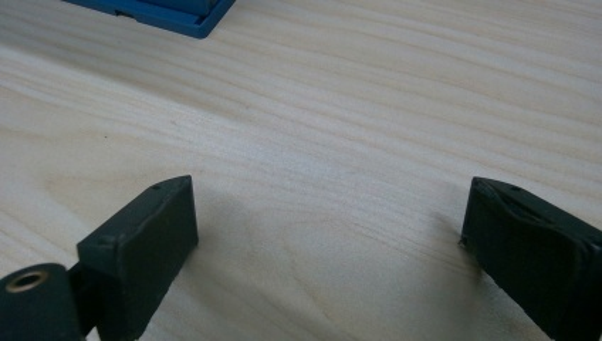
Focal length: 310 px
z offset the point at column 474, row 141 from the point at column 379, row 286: 2.4 centimetres
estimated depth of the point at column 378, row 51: 13.9 centimetres
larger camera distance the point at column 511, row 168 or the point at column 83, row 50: the point at column 83, row 50
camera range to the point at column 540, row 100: 12.5 centimetres
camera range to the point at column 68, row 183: 10.9 centimetres
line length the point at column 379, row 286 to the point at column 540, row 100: 10.3 centimetres
